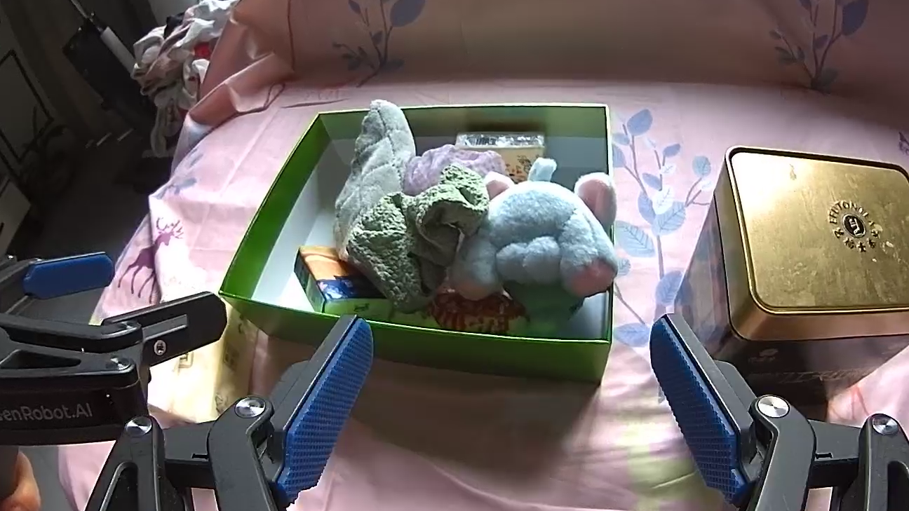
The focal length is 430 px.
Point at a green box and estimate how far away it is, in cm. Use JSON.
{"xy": [261, 285], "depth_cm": 30.7}
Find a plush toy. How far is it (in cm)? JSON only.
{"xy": [541, 237], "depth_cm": 23.5}
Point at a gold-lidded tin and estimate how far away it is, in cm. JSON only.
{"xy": [818, 269], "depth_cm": 14.7}
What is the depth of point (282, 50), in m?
0.573
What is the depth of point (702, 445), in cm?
7.9
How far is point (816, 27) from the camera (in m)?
0.418
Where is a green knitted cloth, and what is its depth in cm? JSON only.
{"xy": [405, 241], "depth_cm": 25.3}
